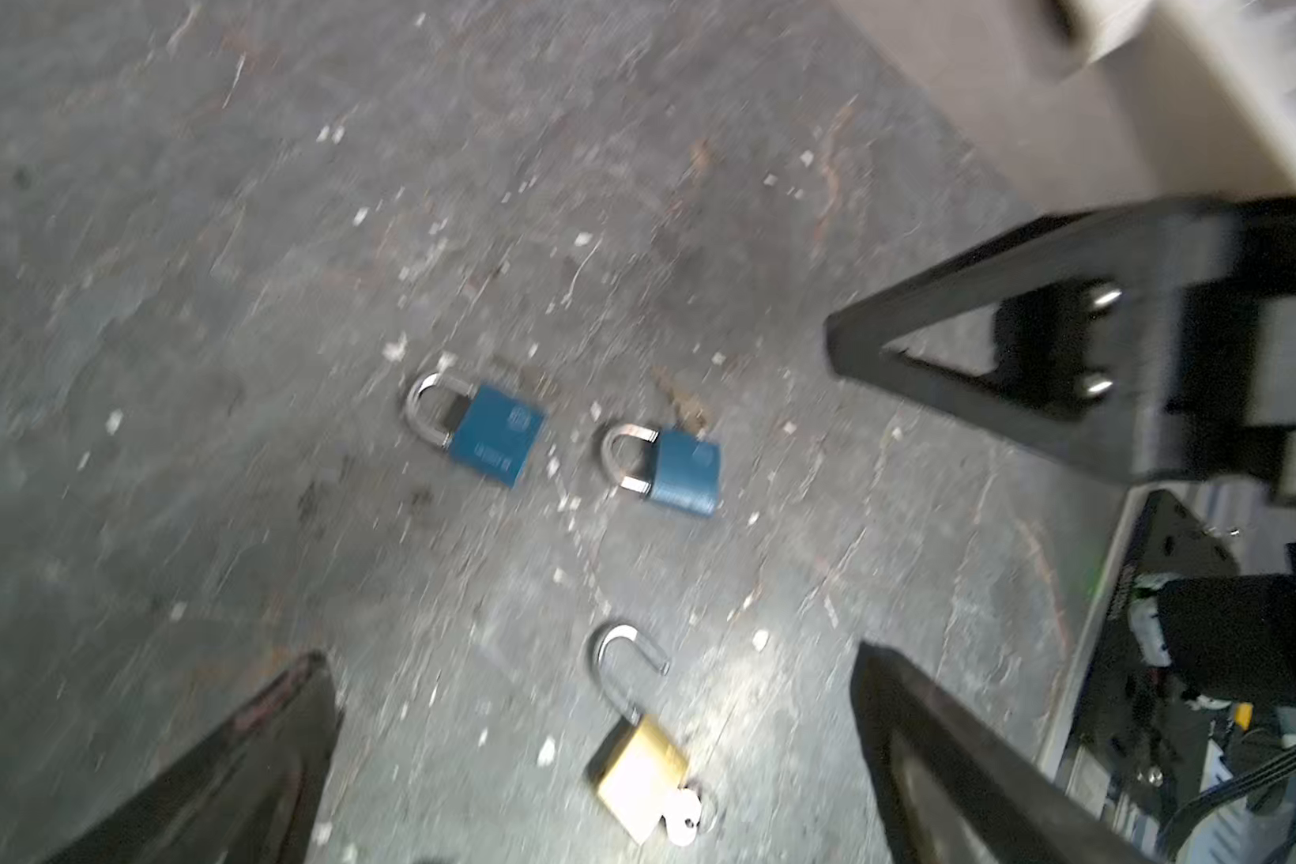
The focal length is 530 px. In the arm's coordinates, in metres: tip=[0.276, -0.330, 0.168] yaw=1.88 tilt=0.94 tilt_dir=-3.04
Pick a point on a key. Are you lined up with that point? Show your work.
Key: at (683, 818)
Where the gripper would land if lowered straight down: (500, 672)
Gap right in the picture ≈ 0.079 m
Gap up in the picture ≈ -0.052 m
Picture right, in the arm's axes = (cos(yaw), sin(yaw)) = (cos(1.88), sin(1.88)) = (-0.304, 0.953)
Picture up, in the arm's axes = (-sin(yaw), cos(yaw)) = (-0.953, -0.304)
Move = gap right * picture right + gap up * picture up = 0.079 * (-0.304, 0.953) + (-0.052) * (-0.953, -0.304) = (0.026, 0.091) m
Target = tip + move = (0.276, -0.330) + (0.026, 0.091) = (0.302, -0.239) m
Distance to move = sqrt(0.026^2 + 0.091^2) = 0.095 m
Lined up (within 0.02 m)? 0.095 >= 0.02, so no
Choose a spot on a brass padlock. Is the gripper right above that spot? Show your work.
Brass padlock: at (638, 774)
Where the gripper would land if lowered straight down: (500, 672)
Gap right in the picture ≈ 0.058 m
Gap up in the picture ≈ -0.035 m
Picture right, in the arm's axes = (cos(yaw), sin(yaw)) = (cos(1.88), sin(1.88)) = (-0.304, 0.953)
Picture up, in the arm's axes = (-sin(yaw), cos(yaw)) = (-0.953, -0.304)
Move = gap right * picture right + gap up * picture up = 0.058 * (-0.304, 0.953) + (-0.035) * (-0.953, -0.304) = (0.016, 0.066) m
Target = tip + move = (0.276, -0.330) + (0.016, 0.066) = (0.292, -0.264) m
Distance to move = sqrt(0.016^2 + 0.066^2) = 0.068 m
Lined up (within 0.02 m)? 0.068 >= 0.02, so no
